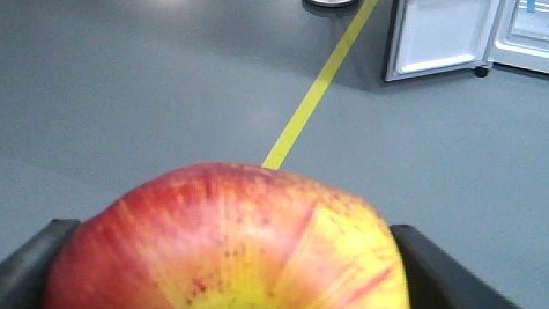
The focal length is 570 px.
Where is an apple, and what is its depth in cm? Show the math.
Position in the image: (235, 289)
Endpoints: (45, 289), (406, 289)
Span in the image = 406 - 45 = 361 px
True span ≈ 6.1 cm
Distance from the camera = focal length × true span / span in the image = 570 × 6.1 / 361 = 9.6 cm
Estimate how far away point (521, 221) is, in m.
1.574
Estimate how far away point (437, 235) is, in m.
1.545
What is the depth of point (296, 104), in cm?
200.4
